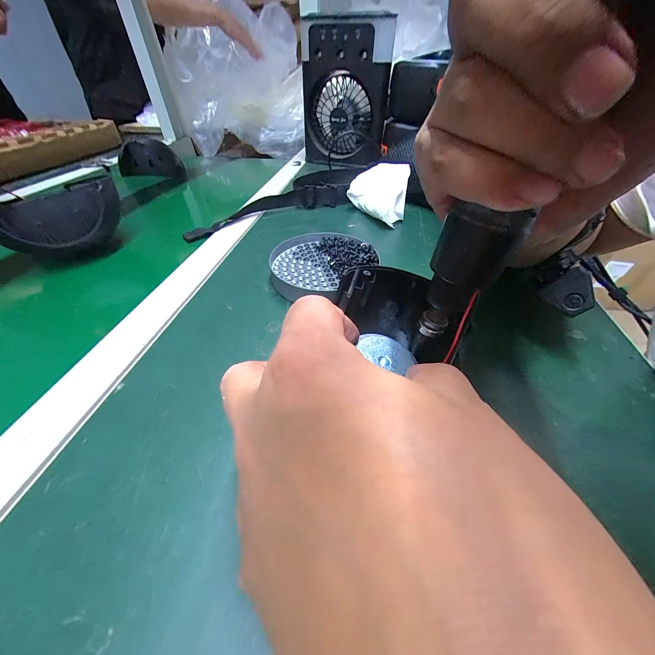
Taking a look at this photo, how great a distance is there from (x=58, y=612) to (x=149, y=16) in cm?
104.3

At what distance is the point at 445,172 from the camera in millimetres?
101

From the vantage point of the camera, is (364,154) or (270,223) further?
(364,154)

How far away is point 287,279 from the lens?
27.7 cm

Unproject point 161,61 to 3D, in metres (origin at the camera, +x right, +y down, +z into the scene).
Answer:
(-0.426, -0.682, 0.709)

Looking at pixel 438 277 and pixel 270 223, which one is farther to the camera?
pixel 270 223

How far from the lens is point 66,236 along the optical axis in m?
0.303

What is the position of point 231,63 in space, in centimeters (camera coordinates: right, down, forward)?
(-32.7, -89.8, 93.9)

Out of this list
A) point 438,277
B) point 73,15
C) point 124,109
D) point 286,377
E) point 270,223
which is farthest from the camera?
point 124,109

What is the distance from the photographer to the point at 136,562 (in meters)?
0.129

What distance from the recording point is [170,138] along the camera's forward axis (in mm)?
840

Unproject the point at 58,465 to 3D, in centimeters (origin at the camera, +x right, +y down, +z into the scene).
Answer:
(-15.5, 8.0, 15.9)

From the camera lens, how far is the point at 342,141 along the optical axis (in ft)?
1.961

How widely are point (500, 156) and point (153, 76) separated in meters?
0.960

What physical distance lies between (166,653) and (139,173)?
73.9cm

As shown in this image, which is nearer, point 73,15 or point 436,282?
point 436,282

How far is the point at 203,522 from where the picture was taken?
140 millimetres

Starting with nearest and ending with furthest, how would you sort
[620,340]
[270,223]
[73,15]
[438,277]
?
1. [438,277]
2. [620,340]
3. [270,223]
4. [73,15]

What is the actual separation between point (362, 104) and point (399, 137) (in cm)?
10.1

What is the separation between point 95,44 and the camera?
0.756 m

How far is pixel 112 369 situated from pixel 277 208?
1.040ft

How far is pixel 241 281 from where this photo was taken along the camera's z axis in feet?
0.962
